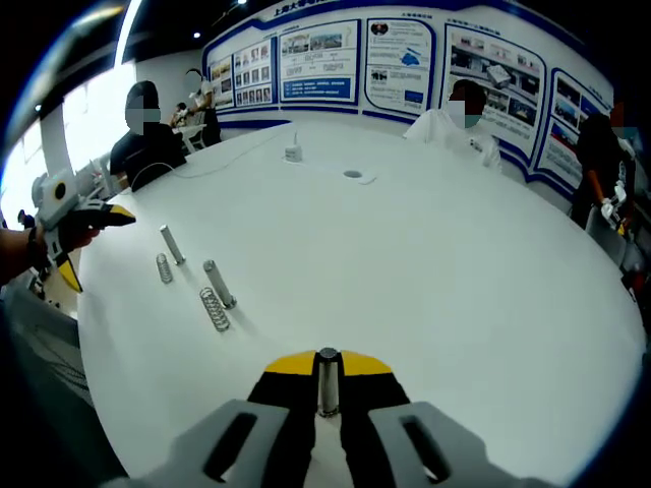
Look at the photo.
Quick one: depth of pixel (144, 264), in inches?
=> 9.2
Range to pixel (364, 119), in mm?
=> 1947
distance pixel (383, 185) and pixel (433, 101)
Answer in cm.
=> 179.0
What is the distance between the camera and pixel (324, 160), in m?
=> 0.519
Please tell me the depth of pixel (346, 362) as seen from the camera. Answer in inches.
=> 3.4
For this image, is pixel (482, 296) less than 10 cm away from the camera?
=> no
